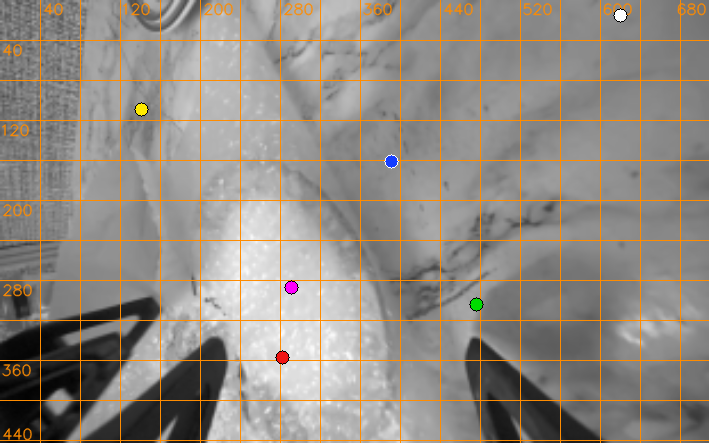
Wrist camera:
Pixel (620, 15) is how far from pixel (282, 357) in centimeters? 19.6
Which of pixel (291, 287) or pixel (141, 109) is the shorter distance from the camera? pixel (291, 287)
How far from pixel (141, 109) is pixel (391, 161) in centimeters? 31.3
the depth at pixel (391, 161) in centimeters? 11.6
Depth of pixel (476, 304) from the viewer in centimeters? 10.2
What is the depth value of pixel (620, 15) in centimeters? 7.1
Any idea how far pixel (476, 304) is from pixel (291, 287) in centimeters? 9.5
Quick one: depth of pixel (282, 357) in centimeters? 15.2
